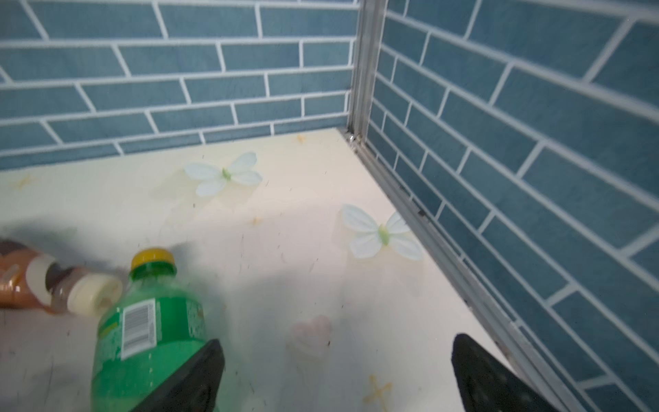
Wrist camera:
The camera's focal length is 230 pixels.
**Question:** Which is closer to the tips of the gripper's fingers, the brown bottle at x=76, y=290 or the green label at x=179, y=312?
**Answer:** the green label

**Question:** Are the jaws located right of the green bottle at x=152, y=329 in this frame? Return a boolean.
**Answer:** true

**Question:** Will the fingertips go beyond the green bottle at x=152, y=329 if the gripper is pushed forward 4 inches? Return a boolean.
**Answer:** true

